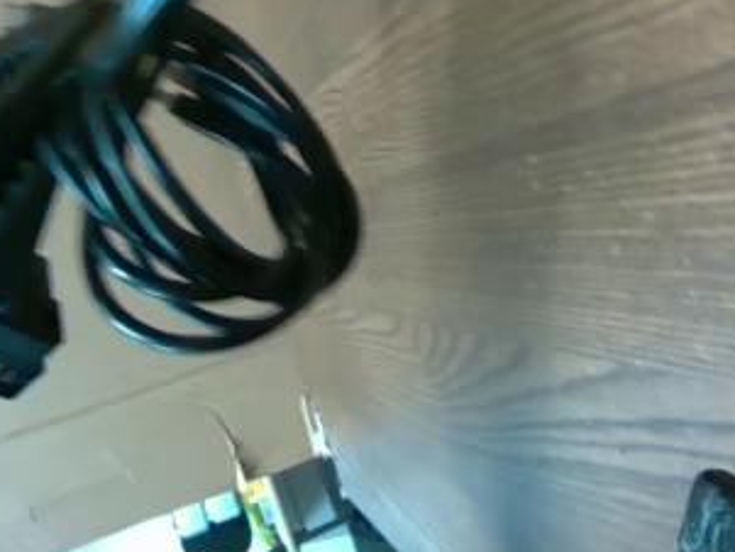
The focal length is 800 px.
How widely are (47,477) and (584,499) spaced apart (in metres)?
0.699

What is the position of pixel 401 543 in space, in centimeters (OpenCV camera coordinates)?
(2.9, 23.9, 73.7)

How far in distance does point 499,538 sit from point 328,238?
326mm

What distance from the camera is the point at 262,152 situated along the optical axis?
229mm

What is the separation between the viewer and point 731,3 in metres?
0.189

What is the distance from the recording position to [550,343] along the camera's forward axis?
0.336 m

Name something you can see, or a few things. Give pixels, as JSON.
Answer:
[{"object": "coil", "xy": [218, 216]}]

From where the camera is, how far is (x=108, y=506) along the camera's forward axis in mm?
901

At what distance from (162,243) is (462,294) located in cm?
24.3

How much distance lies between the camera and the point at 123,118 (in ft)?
0.600

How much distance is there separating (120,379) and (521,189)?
2.299ft

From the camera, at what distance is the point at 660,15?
0.691ft

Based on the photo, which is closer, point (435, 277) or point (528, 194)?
point (528, 194)

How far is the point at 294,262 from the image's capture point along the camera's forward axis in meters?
0.202

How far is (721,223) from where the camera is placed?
21.9 centimetres

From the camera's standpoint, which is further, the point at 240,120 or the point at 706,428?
the point at 706,428

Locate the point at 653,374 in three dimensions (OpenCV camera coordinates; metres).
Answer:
(0.095, 0.033, 0.275)
